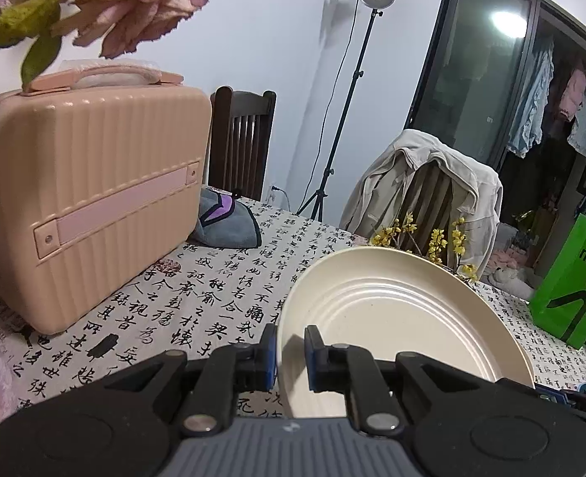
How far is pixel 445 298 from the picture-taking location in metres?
0.229

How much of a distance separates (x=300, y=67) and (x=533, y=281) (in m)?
3.239

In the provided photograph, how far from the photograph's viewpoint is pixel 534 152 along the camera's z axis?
265.3cm

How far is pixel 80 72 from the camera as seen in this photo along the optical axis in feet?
0.666

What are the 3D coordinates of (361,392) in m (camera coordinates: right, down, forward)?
(0.017, 0.038, 0.070)

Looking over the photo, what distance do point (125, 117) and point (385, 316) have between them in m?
0.285

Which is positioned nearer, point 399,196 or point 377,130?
point 399,196

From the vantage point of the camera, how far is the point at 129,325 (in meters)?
0.311

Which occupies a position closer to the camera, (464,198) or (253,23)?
(253,23)

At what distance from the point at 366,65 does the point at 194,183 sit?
1521 mm

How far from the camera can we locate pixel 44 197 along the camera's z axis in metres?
0.190

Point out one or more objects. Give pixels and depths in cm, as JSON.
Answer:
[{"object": "grey pouch", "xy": [225, 223], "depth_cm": 54.8}, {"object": "calligraphy-print tablecloth", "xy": [196, 294], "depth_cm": 38.8}, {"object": "large cream plate", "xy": [400, 324], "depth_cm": 20.4}, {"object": "pink case", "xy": [87, 194], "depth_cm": 24.0}]

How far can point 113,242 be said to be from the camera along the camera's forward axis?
0.300 metres

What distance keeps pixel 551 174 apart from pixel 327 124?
10.393 feet

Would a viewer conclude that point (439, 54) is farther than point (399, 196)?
Yes

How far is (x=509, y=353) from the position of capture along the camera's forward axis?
18.7cm

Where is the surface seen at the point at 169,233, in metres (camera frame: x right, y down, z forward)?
(-0.171, -0.009, 0.409)

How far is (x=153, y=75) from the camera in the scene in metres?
0.301
